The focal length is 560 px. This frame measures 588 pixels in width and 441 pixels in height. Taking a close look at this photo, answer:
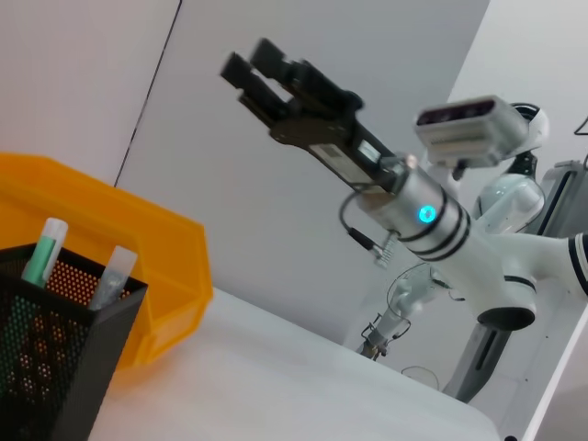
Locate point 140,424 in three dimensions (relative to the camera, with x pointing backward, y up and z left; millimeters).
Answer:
(-395, -141, 104)

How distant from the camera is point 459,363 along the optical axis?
208.5 cm

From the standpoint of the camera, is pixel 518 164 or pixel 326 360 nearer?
pixel 326 360

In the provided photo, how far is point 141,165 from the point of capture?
32.48 inches

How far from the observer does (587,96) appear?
2302 mm

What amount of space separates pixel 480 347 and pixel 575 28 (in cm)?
134.0

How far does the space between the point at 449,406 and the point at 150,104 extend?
57.4 centimetres

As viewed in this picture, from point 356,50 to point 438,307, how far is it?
1700 millimetres

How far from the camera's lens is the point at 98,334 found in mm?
282

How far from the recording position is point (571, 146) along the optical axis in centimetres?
232.8

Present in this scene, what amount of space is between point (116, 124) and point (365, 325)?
5.723ft

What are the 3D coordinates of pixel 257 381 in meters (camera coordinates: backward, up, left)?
(-0.540, -0.153, 0.029)

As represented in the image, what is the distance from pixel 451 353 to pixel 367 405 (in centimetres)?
182.7

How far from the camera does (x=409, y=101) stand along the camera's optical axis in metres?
0.765

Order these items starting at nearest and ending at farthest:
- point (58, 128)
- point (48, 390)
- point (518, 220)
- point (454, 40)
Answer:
1. point (48, 390)
2. point (58, 128)
3. point (454, 40)
4. point (518, 220)

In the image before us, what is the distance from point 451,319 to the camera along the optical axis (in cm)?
227.5

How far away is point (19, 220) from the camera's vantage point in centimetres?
41.7

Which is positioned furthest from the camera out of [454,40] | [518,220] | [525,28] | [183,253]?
[525,28]

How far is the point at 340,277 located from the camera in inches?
31.68

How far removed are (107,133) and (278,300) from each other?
33.3 cm

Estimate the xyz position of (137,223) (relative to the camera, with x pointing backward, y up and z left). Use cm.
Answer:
(-53.2, -0.1, 14.3)

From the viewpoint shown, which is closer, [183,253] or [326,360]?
[183,253]

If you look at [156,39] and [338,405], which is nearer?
[338,405]
